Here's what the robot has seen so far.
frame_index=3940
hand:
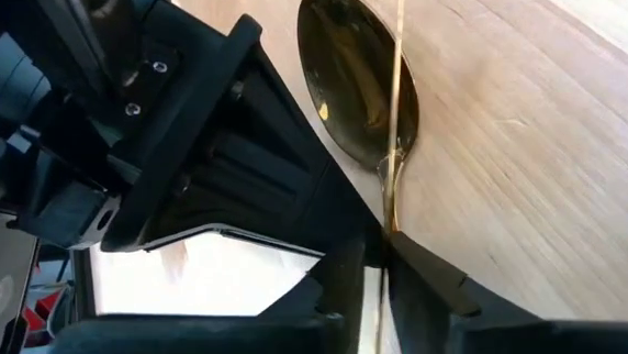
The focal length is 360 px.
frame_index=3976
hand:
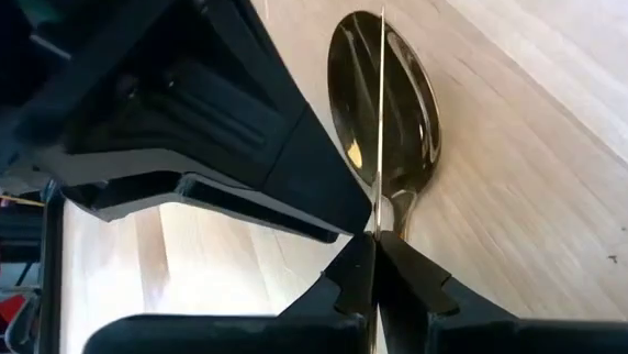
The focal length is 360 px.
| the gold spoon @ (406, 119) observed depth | 4.6 inches. |
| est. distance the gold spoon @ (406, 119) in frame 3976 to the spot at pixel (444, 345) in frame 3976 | 3.2 inches. |
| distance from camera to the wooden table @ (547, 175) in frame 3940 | 3.3 inches. |
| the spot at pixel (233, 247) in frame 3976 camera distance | 7.9 inches. |
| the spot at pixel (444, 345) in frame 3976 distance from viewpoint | 1.9 inches. |
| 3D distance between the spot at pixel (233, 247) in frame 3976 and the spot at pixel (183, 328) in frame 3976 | 6.8 inches. |
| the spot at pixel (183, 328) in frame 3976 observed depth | 1.4 inches. |
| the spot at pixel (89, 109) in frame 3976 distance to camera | 2.5 inches. |
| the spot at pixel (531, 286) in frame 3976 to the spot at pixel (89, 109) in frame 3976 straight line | 4.4 inches. |
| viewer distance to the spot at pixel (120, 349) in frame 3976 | 1.4 inches. |
